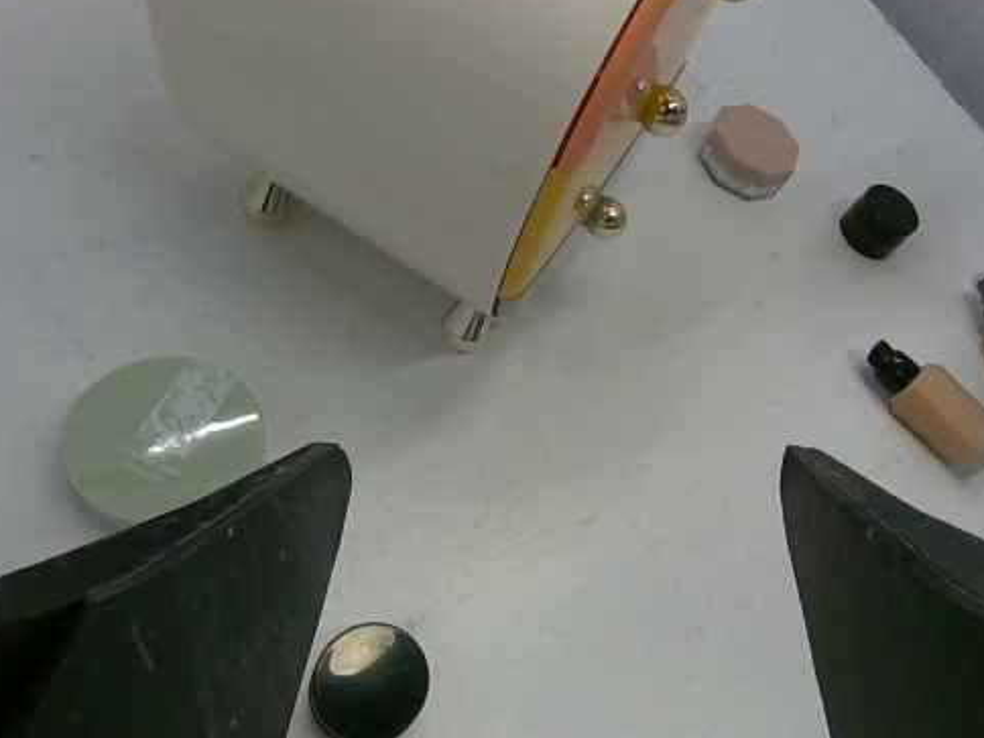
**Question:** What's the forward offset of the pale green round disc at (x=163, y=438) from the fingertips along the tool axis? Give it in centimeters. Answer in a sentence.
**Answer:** That'd be 10.4 centimeters.

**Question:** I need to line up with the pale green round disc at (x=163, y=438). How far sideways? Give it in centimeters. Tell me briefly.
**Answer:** 17.1 centimeters left or so.

